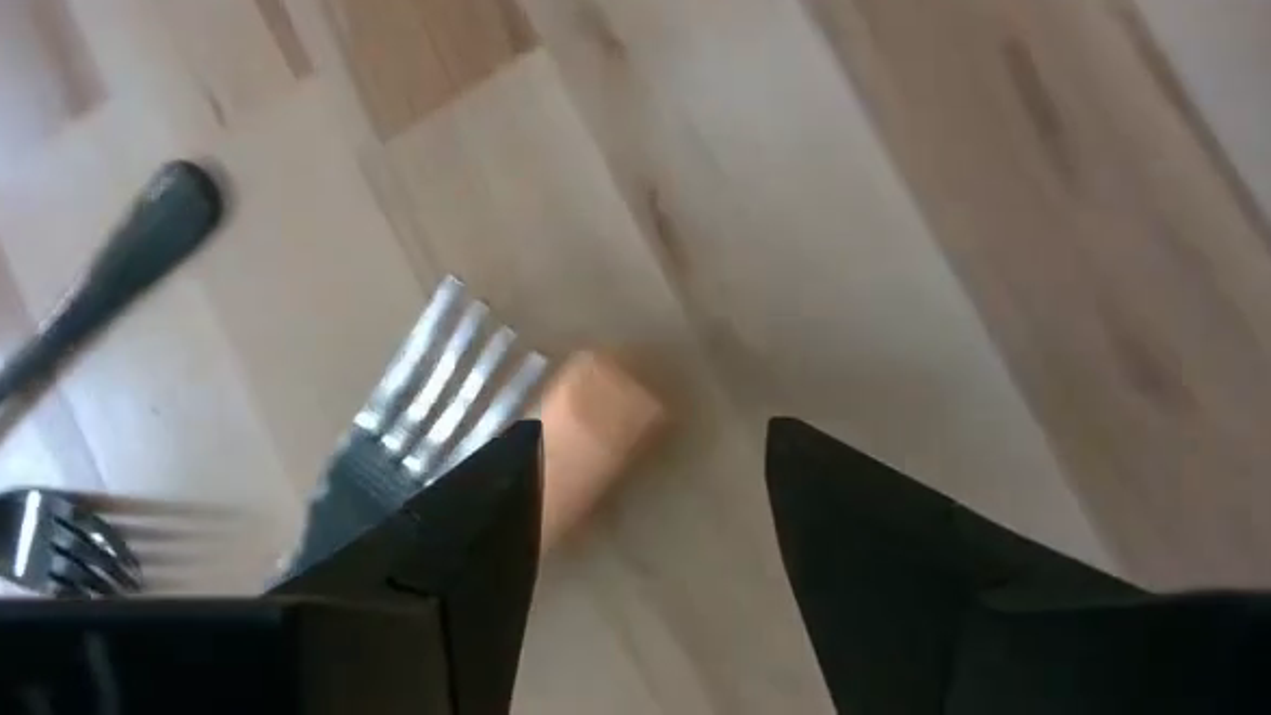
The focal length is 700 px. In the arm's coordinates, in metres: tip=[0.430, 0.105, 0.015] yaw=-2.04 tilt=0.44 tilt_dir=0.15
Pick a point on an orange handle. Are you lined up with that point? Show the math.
Orange handle: at (598, 417)
Spot straight below the gripper: (683, 434)
Gap right in the picture ≈ -0.012 m
Gap up in the picture ≈ 0.004 m
Picture right, in the arm's axes = (cos(yaw), sin(yaw)) = (cos(-2.04), sin(-2.04)) = (-0.452, -0.892)
Picture up, in the arm's axes = (-sin(yaw), cos(yaw)) = (0.892, -0.452)
Move = gap right × picture right + gap up × picture up = -0.012 × (-0.452, -0.892) + 0.004 × (0.892, -0.452) = (0.009, 0.009) m
Target = tip + move = (0.430, 0.105) + (0.009, 0.009) = (0.439, 0.114) m
Length of the move = √(0.009² + 0.009²) = 0.013 m
Lined up (within 0.02 m)? 0.013 < 0.02, so yes
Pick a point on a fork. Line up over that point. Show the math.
Fork: at (421, 404)
Spot straight below the gripper: (683, 434)
Gap right in the picture ≈ -0.053 m
Gap up in the picture ≈ 0.005 m
Picture right, in the arm's axes = (cos(yaw), sin(yaw)) = (cos(-2.04), sin(-2.04)) = (-0.452, -0.892)
Picture up, in the arm's axes = (-sin(yaw), cos(yaw)) = (0.892, -0.452)
Move = gap right × picture right + gap up × picture up = -0.053 × (-0.452, -0.892) + 0.005 × (0.892, -0.452) = (0.028, 0.045) m
Target = tip + move = (0.430, 0.105) + (0.028, 0.045) = (0.458, 0.150) m
Length of the move = √(0.028² + 0.045²) = 0.053 m
Lined up already (within 0.02 m)? 0.053 ≥ 0.02, so no
